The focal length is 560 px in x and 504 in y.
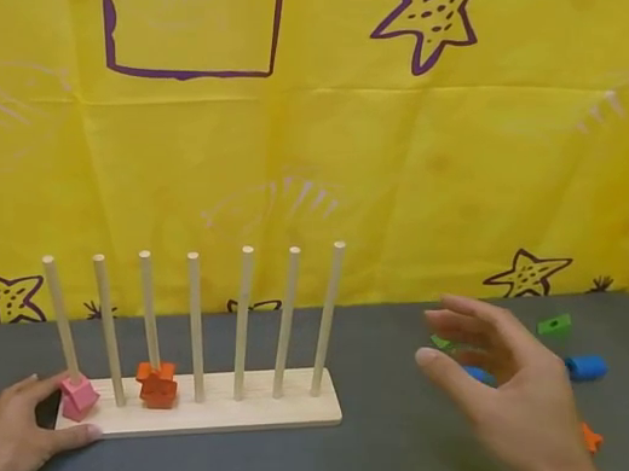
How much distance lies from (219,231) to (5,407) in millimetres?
276

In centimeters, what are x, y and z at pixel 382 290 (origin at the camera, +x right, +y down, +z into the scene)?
(8.0, 7.4, 71.4)

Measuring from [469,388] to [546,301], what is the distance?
0.455 m

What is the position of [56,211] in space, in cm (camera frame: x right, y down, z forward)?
(-26.8, -2.8, 55.1)

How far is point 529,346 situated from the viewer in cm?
38.6

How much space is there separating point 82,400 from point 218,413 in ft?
0.434

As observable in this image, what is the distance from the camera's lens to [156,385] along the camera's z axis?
1.691 feet

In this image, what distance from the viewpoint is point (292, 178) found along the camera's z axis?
23.38 inches

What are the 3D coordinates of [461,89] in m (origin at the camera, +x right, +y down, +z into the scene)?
(0.138, -0.157, 0.572)

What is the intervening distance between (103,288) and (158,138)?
17.0 centimetres

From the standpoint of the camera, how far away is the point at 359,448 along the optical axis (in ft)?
1.851

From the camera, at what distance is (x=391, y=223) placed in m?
0.657

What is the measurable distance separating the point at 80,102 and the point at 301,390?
38.3cm

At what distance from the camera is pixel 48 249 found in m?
0.577

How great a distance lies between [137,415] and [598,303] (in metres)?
0.601

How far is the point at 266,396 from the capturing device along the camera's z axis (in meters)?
0.573

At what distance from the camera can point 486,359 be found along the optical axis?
457 mm

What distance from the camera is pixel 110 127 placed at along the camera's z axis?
1.632ft
